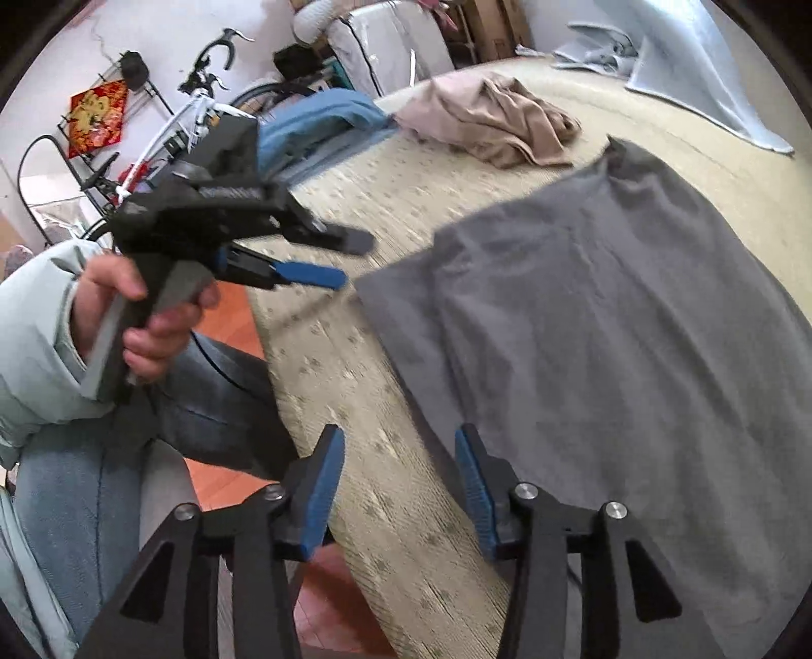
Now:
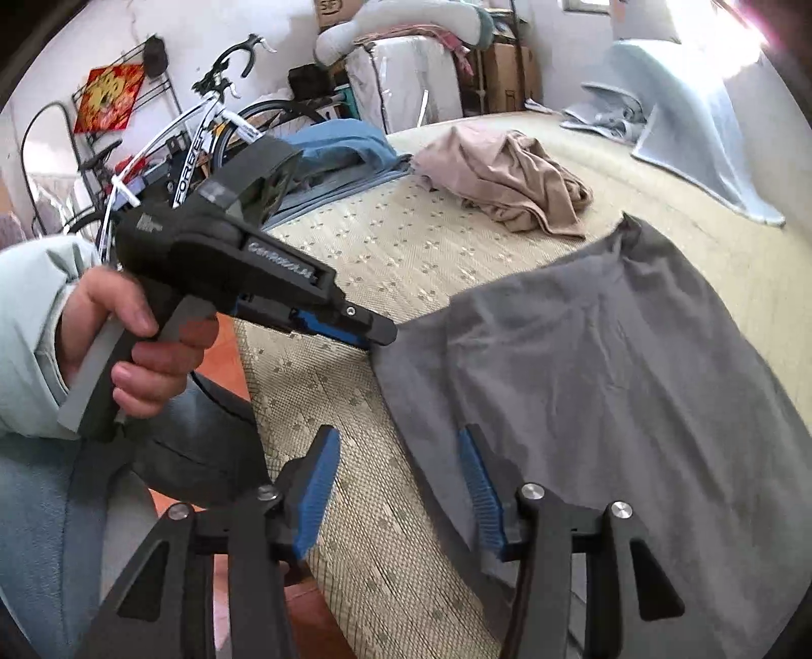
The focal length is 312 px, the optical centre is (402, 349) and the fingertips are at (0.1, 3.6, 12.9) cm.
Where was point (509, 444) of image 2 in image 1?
[492, 359]
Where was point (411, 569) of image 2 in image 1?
[406, 492]
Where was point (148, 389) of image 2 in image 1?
[152, 348]
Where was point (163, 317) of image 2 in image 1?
[155, 283]
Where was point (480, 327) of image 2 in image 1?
[462, 254]
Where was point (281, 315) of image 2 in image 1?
[265, 270]
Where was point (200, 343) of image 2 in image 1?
[197, 302]
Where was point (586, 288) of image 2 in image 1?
[571, 208]
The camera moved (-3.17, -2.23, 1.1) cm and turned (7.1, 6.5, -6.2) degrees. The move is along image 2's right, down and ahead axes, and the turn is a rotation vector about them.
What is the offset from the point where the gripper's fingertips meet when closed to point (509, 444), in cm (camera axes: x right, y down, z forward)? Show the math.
Match in image 1: (492, 359)
Lens distortion: too large to triangulate
Depth by eye ≈ 17.5 cm
Right of the camera ≈ 6.5 cm
Down from the camera ≈ 5.8 cm
Offset = (right, down, depth) - fingertips = (6.5, 5.8, 17.5) - (0.1, 3.6, 12.9) = (6.4, 2.2, 4.6) cm
Between the fingers? no
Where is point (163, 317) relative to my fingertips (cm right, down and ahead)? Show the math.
Match in image 1: (155, 283)
Lens distortion: too large to triangulate
Depth by eye ≈ 13.4 cm
Right of the camera ≈ -13.2 cm
Down from the camera ≈ -1.8 cm
Offset = (right, down, depth) - fingertips = (-13.2, -1.8, 13.4) - (0.1, 3.6, 12.9) = (-13.3, -5.4, 0.5) cm
Between the fingers? no
